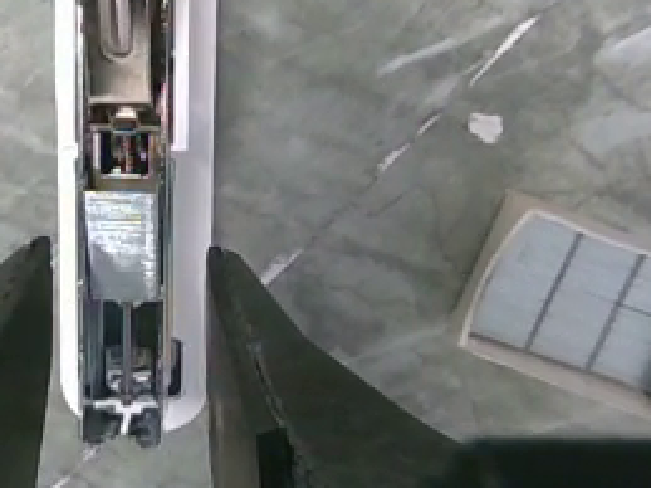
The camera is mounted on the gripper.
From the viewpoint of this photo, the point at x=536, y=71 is 0.194 m away.
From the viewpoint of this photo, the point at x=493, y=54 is 0.192 m away.
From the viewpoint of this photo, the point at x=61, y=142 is 0.184 m away.
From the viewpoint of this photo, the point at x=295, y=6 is 0.186 m away.
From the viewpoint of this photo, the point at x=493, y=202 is 0.201 m away.
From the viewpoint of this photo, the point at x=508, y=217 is 0.197 m away.
